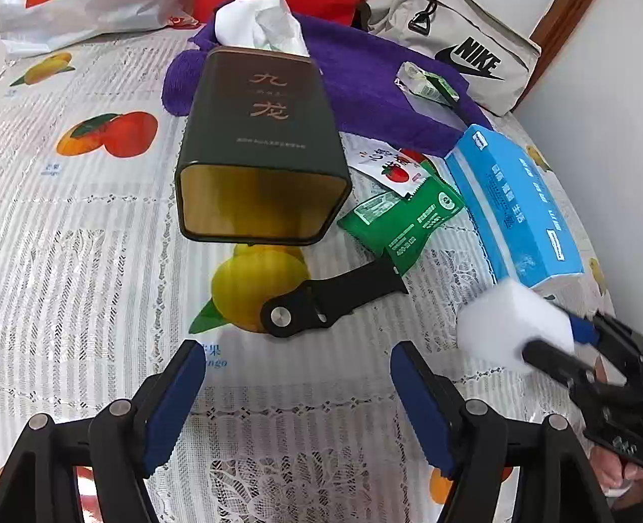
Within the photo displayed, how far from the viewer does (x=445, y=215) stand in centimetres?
24.1

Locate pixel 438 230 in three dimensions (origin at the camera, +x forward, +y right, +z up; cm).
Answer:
(23.4, 9.4, 2.4)

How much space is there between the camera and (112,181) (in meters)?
0.159

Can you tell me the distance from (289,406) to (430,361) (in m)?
0.091

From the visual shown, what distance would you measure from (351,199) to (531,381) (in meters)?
0.209

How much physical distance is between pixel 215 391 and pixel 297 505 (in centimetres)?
7.0

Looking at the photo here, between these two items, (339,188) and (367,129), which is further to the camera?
(367,129)

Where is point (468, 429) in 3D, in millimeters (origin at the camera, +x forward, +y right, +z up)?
(66, 40, -44)

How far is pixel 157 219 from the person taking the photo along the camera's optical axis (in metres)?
0.160

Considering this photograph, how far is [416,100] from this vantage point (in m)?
0.326

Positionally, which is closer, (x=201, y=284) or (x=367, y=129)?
(x=201, y=284)

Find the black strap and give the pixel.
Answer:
(334, 298)

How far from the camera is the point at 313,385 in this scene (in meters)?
0.146

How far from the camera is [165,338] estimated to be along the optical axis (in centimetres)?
13.2

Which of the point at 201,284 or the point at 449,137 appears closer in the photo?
the point at 201,284

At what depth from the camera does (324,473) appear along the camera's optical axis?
0.411ft

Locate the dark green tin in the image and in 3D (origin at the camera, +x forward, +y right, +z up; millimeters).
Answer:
(261, 157), at (123, -25, 44)

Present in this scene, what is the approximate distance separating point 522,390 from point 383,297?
14.5 cm

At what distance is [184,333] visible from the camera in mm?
137
